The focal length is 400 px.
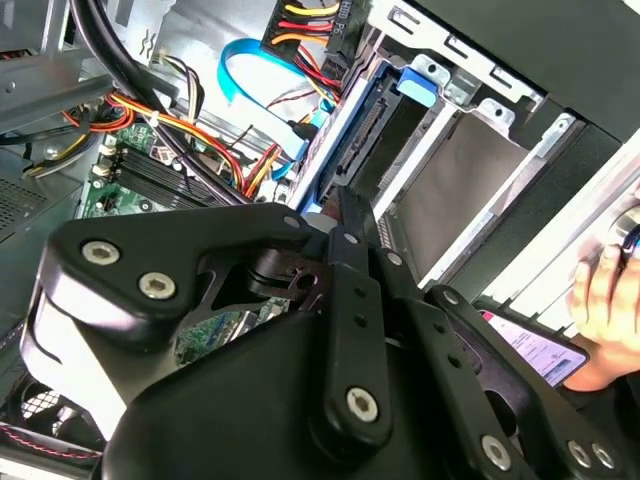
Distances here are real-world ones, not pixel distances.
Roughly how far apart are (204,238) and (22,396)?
1.108 ft

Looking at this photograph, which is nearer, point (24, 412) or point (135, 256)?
point (135, 256)

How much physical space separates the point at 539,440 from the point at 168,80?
0.333 meters

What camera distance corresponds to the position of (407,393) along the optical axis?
81 mm

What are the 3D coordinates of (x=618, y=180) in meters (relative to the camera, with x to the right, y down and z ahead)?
(0.266, -0.051, 0.348)

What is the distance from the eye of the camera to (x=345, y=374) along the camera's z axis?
6.8cm

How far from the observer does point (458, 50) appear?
0.488 ft

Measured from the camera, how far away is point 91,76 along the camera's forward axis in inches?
10.51

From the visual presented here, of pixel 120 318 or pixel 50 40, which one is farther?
pixel 50 40

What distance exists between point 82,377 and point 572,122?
7.41 inches

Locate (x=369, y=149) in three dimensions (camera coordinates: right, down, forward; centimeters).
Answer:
(2.4, -4.1, 18.6)

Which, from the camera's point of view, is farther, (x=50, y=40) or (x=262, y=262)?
(x=50, y=40)

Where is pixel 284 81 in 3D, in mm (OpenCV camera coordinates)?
(-28, -125, 315)

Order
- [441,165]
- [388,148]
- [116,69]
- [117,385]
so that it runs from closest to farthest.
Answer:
[117,385]
[388,148]
[116,69]
[441,165]

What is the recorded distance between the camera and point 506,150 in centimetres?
22.1

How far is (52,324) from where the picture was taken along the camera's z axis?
7.2 centimetres

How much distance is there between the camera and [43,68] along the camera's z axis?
0.209 metres

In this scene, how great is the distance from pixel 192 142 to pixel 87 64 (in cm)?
8.0

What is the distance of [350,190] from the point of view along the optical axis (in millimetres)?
161

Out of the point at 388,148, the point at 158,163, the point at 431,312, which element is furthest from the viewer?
the point at 158,163

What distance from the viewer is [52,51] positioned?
209 millimetres

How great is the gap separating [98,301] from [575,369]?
0.534 m

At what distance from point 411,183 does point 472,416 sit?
0.961ft
